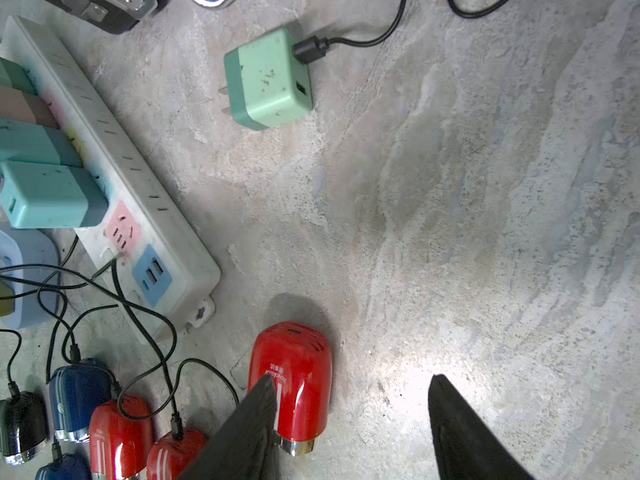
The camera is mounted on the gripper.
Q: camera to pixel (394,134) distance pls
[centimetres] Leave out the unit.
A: 15.6
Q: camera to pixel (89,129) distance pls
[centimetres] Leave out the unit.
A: 23.5
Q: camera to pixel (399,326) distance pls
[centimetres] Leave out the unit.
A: 16.3
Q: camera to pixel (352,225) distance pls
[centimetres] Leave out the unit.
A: 17.2
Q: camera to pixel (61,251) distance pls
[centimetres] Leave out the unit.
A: 32.3
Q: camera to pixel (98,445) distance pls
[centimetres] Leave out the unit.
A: 26.7
